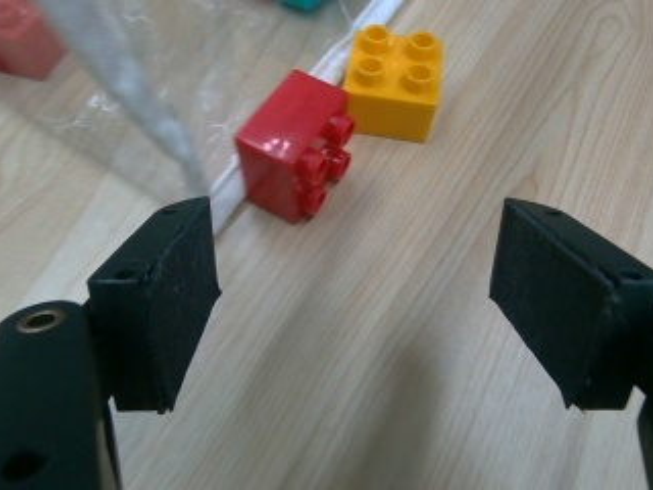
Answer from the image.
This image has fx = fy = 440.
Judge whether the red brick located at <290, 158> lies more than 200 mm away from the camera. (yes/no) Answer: No
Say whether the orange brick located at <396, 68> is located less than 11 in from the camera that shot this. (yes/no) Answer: Yes
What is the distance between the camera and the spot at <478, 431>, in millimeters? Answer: It's about 116 mm away.
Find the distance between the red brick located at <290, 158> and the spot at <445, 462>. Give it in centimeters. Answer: approx 8.8 cm
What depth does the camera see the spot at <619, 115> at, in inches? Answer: Close to 6.7 in.
